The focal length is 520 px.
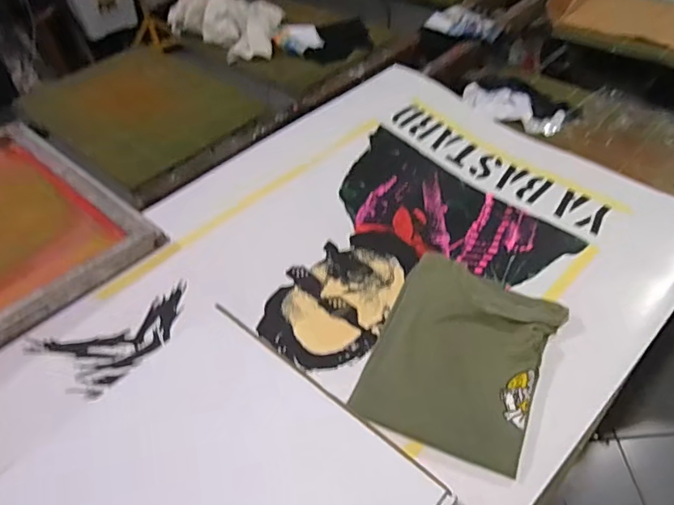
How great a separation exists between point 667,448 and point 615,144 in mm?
1001

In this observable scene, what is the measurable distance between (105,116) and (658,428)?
5.805 ft

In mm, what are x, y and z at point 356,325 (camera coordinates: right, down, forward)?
(30, 112, 800)

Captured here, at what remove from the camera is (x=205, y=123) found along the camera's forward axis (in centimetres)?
143.5

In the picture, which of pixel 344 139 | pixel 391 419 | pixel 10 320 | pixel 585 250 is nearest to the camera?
pixel 391 419

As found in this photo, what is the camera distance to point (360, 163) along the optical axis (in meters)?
1.019

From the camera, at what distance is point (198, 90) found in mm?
1426

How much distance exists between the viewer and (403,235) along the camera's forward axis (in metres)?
0.911

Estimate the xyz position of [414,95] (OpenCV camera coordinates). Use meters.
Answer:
(0.172, -0.346, 1.155)

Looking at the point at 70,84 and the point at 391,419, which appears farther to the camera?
the point at 70,84

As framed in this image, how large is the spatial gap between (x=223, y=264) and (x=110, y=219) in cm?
22.3

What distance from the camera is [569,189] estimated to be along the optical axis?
0.952 meters

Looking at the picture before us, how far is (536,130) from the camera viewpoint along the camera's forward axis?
1.094m

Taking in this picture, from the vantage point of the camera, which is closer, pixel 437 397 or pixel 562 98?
pixel 437 397

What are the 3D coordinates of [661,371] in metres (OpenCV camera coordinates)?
(0.979, 0.357, 1.541)

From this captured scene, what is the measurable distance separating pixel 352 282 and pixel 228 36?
0.954m

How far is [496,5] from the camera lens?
1593 millimetres

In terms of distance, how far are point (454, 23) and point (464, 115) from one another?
15.70 inches

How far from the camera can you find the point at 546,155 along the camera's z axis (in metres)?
1.036

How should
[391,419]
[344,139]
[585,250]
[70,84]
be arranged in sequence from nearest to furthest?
[391,419], [585,250], [344,139], [70,84]

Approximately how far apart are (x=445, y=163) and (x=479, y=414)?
54.6cm

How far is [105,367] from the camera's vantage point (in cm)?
76.4

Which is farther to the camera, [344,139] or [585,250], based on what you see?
[344,139]
